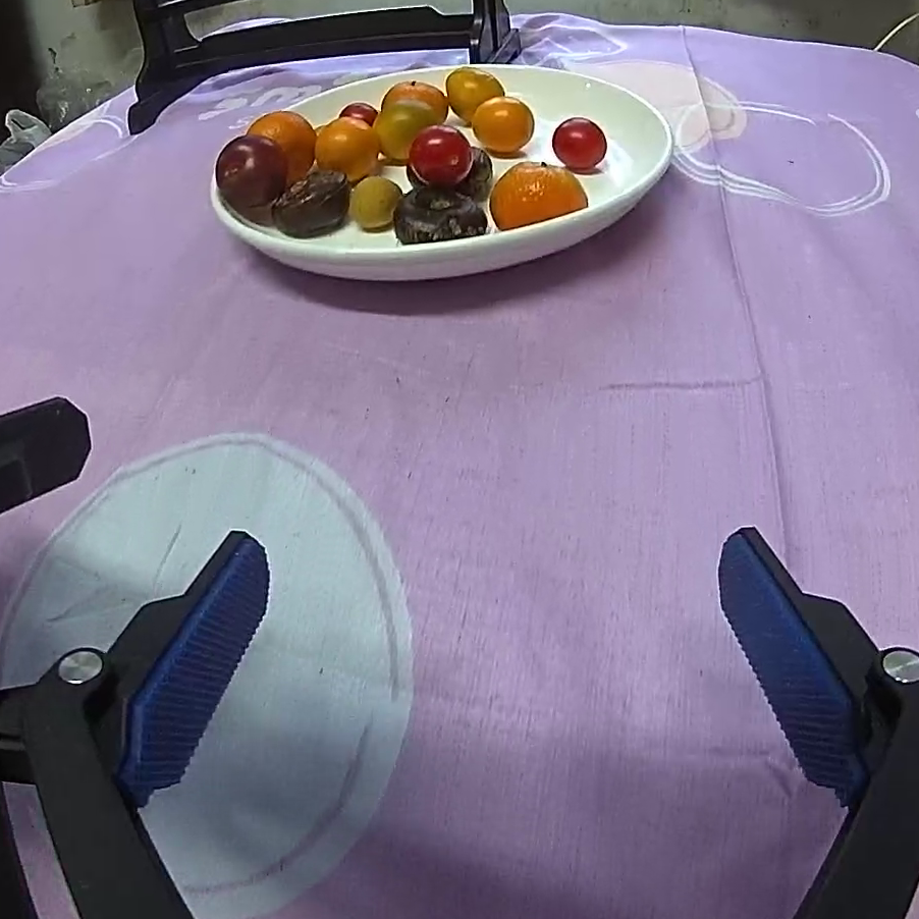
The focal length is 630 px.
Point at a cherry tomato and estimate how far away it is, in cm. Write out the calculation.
Location: (443, 158)
Edges: (409, 156), (473, 156)
Span in pixels = 473 - 409 = 64 px
Real span ~ 3.0 cm
Distance = focal length * real span / span in pixels = 630 * 3.0 / 64 = 29.5 cm
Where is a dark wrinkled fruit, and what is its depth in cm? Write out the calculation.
Location: (432, 213)
Edges: (395, 217), (483, 210)
Span in pixels = sqrt((483 - 395)**2 + (217 - 210)**2) = 88 px
Real span ~ 4.0 cm
Distance = focal length * real span / span in pixels = 630 * 4.0 / 88 = 28.6 cm
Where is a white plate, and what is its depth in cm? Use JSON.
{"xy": [636, 134], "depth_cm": 34.1}
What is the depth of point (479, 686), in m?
0.154
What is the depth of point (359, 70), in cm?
51.4
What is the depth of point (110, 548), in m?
0.187
